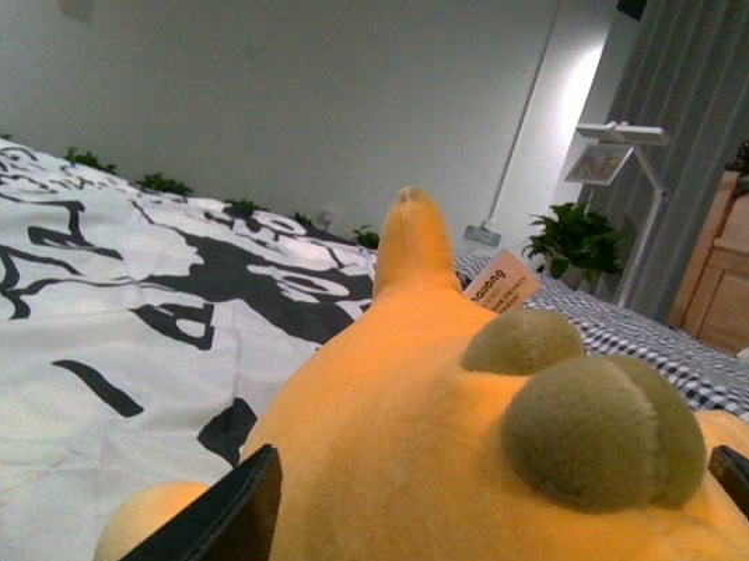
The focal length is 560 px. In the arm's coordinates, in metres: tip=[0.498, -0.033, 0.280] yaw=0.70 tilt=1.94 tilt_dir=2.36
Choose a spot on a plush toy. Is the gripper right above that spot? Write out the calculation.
Plush toy: at (419, 476)
Spot straight below the gripper: (489, 466)
Error right in the picture ≈ -0.013 m
Error up in the picture ≈ -0.017 m
Picture right, in the arm's axes = (cos(yaw), sin(yaw)) = (cos(0.70), sin(0.70)) = (0.765, 0.644)
Picture up, in the arm's axes = (-sin(yaw), cos(yaw)) = (-0.644, 0.765)
Move = error right * picture right + error up * picture up = -0.013 * (0.765, 0.644) + (-0.017) * (-0.644, 0.765) = (0.001, -0.021) m
Goal = tip + move = (0.498, -0.033) + (0.001, -0.021) = (0.499, -0.054) m
Distance to move = sqrt(0.001^2 + (-0.021)^2) = 0.021 m
Lined up (within 0.02 m)? 0.021 >= 0.02, so no
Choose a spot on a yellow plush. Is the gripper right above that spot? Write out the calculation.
Yellow plush: at (389, 421)
Spot straight below the gripper: (489, 466)
Error right in the picture ≈ -0.020 m
Error up in the picture ≈ -0.003 m
Picture right, in the arm's axes = (cos(yaw), sin(yaw)) = (cos(0.70), sin(0.70)) = (0.765, 0.644)
Picture up, in the arm's axes = (-sin(yaw), cos(yaw)) = (-0.644, 0.765)
Move = error right * picture right + error up * picture up = -0.020 * (0.765, 0.644) + (-0.003) * (-0.644, 0.765) = (-0.013, -0.015) m
Goal = tip + move = (0.498, -0.033) + (-0.013, -0.015) = (0.485, -0.048) m
Distance to move = sqrt((-0.013)^2 + (-0.015)^2) = 0.01985 m
Lined up (within 0.02 m)? 0.01985 < 0.02, so yes
